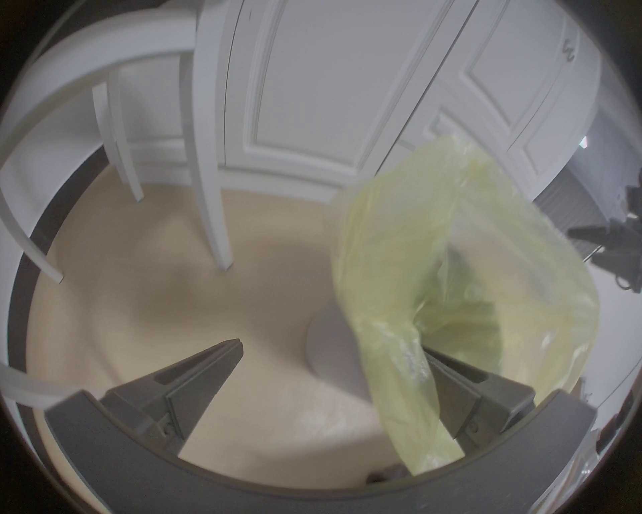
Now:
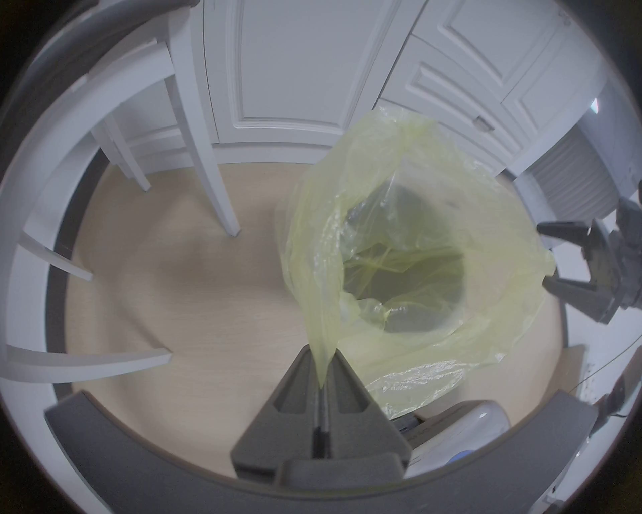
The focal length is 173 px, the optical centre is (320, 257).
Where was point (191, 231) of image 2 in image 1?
[177, 256]
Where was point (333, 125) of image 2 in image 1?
[346, 164]
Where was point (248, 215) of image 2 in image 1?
[245, 248]
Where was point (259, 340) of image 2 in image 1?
[241, 398]
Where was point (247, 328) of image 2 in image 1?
[228, 383]
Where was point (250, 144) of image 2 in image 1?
[257, 172]
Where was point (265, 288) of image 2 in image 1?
[254, 337]
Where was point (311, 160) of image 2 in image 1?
[318, 198]
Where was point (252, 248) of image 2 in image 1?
[244, 287]
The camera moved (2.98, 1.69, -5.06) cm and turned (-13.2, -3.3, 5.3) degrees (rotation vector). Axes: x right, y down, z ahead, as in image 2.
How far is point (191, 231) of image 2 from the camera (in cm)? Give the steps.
Match in image 1: (177, 256)
Lens distortion: too large to triangulate
Depth by eye ≈ 37.8 cm
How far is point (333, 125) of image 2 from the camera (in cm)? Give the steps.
Match in image 1: (346, 164)
Lens distortion: too large to triangulate
Depth by eye ≈ 40.7 cm
